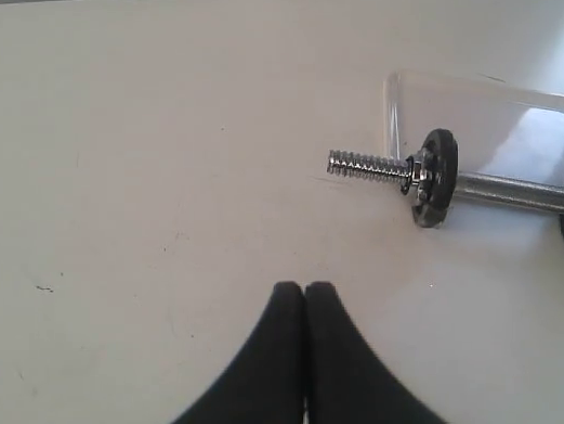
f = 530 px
camera proximity the surface at (171, 339) vs the small nut at pixel (411, 172): the surface at (171, 339)
camera range to the surface at (343, 13): 0.784 m
the surface at (148, 193) depth: 0.504 m
deeper of the surface at (29, 294) and the surface at (409, 62): the surface at (409, 62)
